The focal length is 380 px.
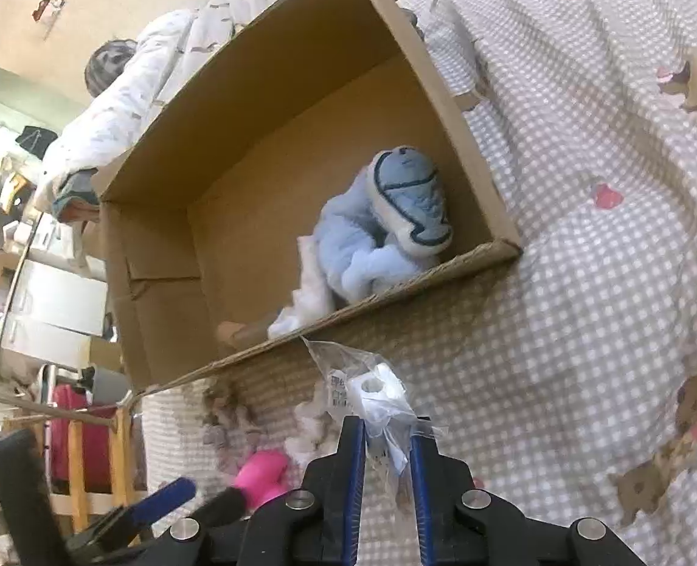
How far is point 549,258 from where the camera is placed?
0.162 metres

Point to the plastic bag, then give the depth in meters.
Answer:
(374, 400), 0.125 meters

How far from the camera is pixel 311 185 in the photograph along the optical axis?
0.284m

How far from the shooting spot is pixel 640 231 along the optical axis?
0.137 m

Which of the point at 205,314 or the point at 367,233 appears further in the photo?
the point at 205,314

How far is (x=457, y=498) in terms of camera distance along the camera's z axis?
0.232ft

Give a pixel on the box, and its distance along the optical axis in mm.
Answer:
(438,96), 132 mm

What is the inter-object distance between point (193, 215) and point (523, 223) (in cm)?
31.5

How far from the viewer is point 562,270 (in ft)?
0.508

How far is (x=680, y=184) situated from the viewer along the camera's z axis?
0.123 m

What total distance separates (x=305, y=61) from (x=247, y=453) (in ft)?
0.957

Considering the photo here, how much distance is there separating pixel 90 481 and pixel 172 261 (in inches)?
65.05

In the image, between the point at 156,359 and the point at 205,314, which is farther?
the point at 205,314

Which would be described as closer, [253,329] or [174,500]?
[174,500]

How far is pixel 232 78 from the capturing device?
0.225 metres

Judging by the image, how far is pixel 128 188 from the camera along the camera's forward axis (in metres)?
0.291

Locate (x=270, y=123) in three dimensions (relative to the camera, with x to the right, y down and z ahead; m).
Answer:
(-0.067, -0.136, 0.291)

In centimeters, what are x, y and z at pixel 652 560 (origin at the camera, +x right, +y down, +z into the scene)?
(12.9, 11.5, 8.5)

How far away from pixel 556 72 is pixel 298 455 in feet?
1.017
